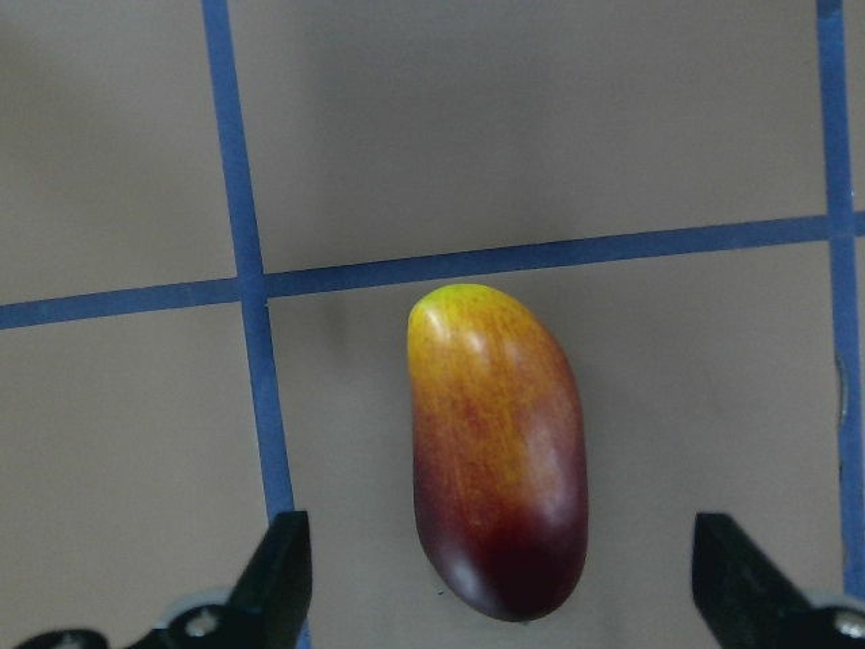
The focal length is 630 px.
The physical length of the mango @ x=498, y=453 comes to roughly 113 mm.
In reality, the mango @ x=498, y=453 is 58 mm wide.
